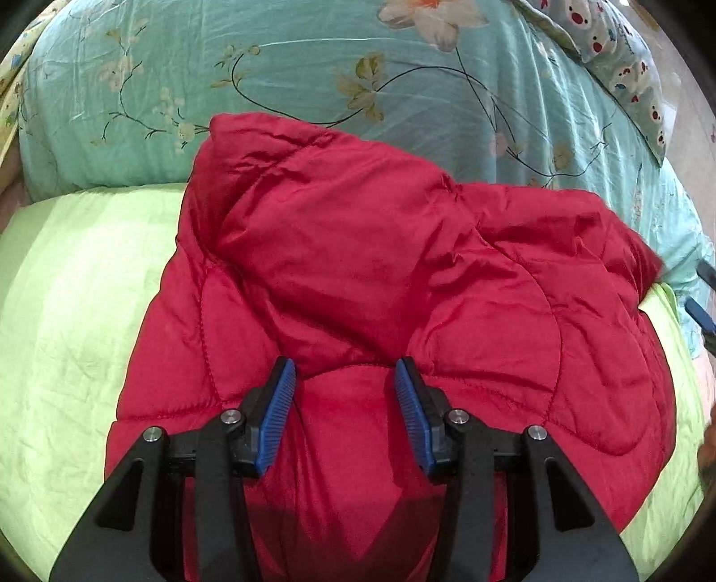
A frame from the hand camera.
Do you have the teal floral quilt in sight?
Yes.

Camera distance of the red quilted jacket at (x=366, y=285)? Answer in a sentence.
Measured from the camera, the red quilted jacket at (x=366, y=285) is 12.2 cm away.

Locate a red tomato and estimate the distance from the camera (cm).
I can't spot any red tomato.

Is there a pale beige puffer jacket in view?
No.

